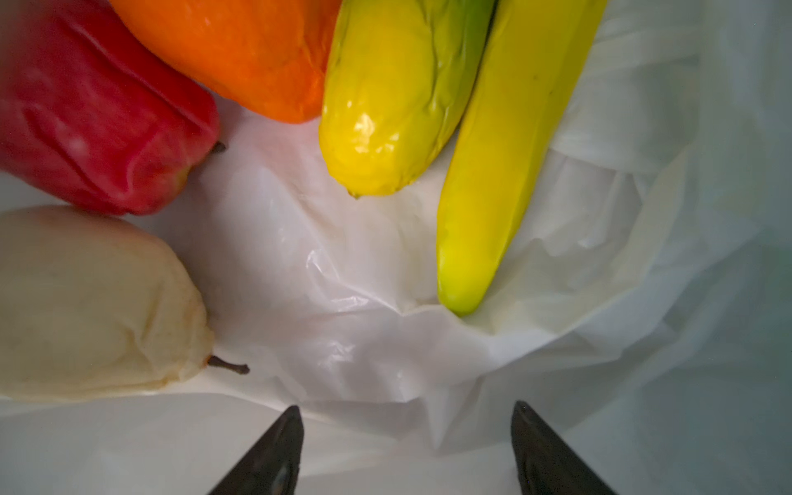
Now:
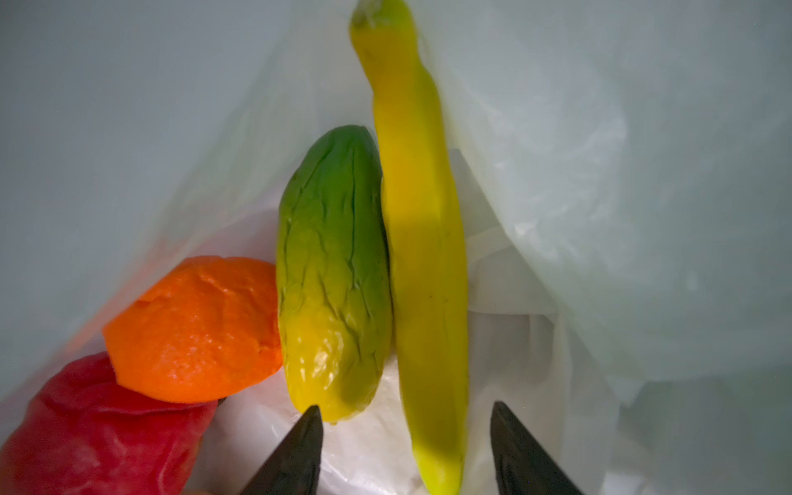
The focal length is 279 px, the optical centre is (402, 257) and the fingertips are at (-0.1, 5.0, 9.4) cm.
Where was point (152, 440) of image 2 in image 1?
[130, 110]
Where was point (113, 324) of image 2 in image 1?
out of view
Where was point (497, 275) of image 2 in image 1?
[603, 110]
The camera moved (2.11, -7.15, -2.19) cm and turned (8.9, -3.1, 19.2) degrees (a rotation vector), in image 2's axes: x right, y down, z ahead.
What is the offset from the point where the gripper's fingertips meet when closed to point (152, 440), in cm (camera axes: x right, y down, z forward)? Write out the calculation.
Same point in image 1: (130, 110)
Lens distortion: small, but non-square pixels can throw off triangulation
Depth: about 12.0 cm
Right of the camera: about -10.8 cm
Down from the camera: about 7.4 cm
From the fingertips = (right, down, depth) - fingertips = (-10.8, 7.4, 12.0) - (-0.1, 5.0, 9.4) = (-10.7, 2.4, 2.6) cm
If I closed now, would that point be between the fingertips? no
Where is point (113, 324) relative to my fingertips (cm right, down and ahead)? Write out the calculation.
Same point in image 1: out of view, so can't triangulate
Depth: about 10.9 cm
Right of the camera: about -11.4 cm
Down from the camera: about 2.4 cm
From the fingertips = (right, down, depth) - fingertips = (-11.4, 2.4, 10.9) - (-0.1, 5.0, 9.4) = (-11.3, -2.6, 1.5) cm
If I closed now, would that point be between the fingertips? no
